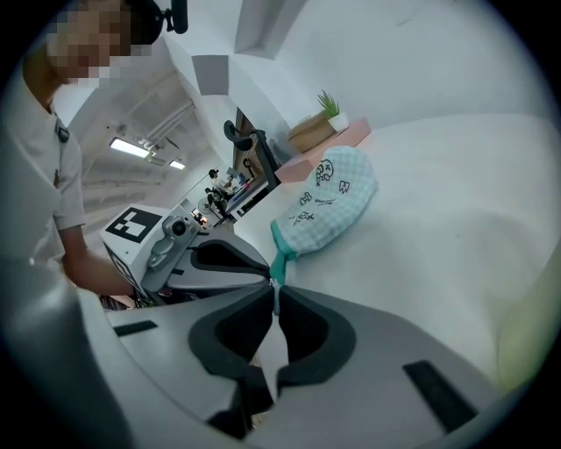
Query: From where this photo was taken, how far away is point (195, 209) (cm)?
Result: Approximately 360.5 cm.
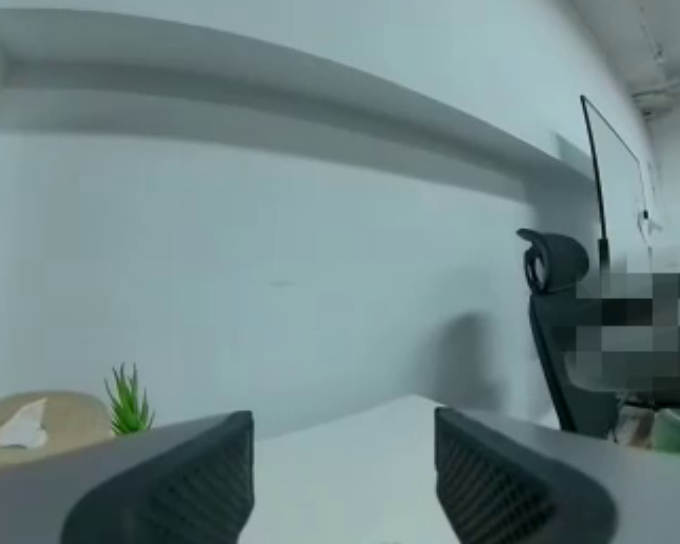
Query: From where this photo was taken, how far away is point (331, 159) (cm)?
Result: Approximately 71.0 cm.
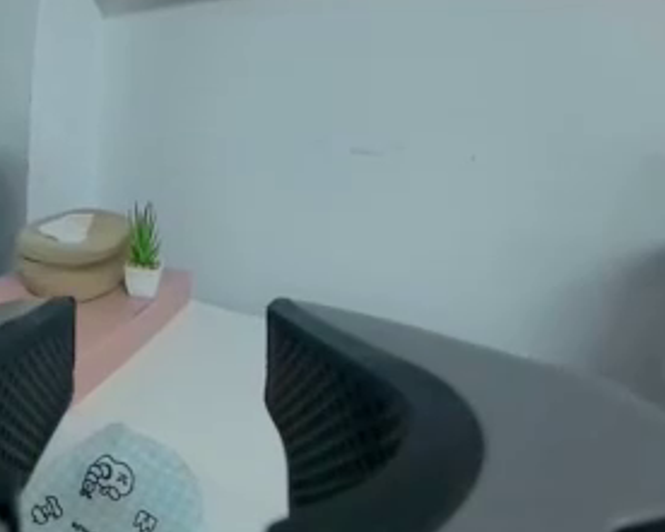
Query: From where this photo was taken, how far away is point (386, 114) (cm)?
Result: Approximately 57.7 cm.
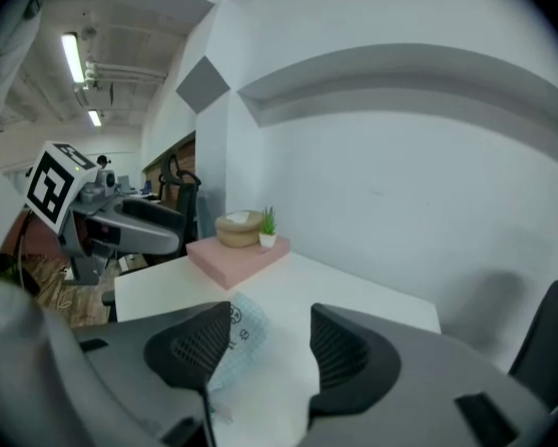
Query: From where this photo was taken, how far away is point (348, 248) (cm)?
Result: Approximately 54.9 cm.
